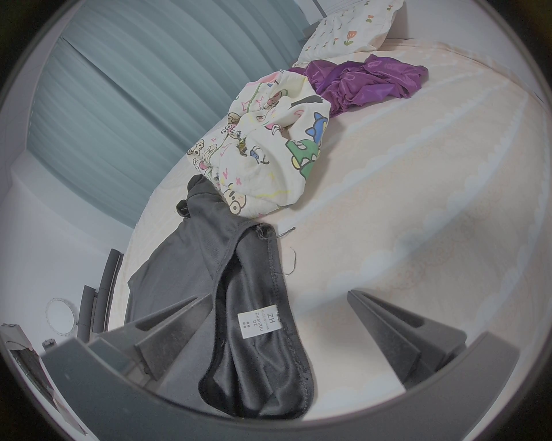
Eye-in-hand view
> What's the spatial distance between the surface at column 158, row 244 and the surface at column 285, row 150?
43.9 centimetres
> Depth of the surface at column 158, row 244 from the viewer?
36.1 centimetres
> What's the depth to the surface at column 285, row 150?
13.0 centimetres
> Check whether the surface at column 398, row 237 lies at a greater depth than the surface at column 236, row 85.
Nope
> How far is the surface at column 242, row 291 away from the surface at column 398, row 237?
14.5 centimetres
